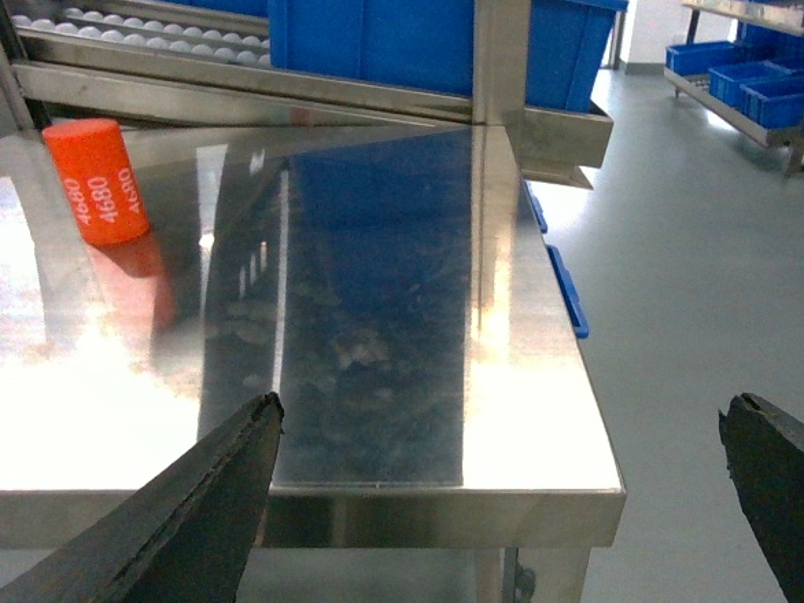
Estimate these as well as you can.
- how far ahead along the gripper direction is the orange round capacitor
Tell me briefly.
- The approach depth from the fingertips to the orange round capacitor is about 28.9 centimeters.
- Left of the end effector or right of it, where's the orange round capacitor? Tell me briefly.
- Relative to the gripper, the orange round capacitor is on the left.
